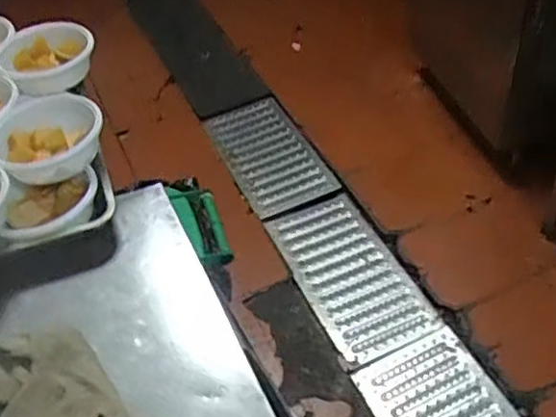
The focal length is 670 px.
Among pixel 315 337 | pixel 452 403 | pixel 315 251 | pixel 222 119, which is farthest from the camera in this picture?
pixel 222 119

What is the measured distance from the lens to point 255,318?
1799 millimetres

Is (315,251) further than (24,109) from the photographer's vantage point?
Yes

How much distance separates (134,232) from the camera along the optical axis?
3.294 feet

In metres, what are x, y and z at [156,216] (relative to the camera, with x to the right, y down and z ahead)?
(-0.192, 0.012, 1.052)

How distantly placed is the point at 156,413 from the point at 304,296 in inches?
43.87

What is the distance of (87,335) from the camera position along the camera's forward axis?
87.2 cm

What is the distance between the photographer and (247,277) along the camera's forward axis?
6.622ft

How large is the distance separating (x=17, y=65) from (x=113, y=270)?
0.504 meters

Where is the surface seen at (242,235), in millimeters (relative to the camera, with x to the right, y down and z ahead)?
(-109, 83, 2066)

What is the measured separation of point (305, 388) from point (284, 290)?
12.08 inches

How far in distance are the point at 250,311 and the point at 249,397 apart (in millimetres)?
1021

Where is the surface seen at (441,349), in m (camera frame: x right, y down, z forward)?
(0.417, 0.359, 1.713)

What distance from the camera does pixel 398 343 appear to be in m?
1.753

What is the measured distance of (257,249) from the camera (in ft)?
6.734

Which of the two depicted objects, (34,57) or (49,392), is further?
(34,57)

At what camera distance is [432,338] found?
68.71 inches

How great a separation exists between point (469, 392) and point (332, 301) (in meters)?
0.437

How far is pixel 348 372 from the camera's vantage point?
1724 millimetres

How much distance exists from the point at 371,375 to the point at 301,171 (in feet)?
2.647

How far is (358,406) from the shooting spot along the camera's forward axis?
5.406ft

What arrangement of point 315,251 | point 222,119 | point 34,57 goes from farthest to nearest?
point 222,119 > point 315,251 > point 34,57

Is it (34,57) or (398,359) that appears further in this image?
(398,359)
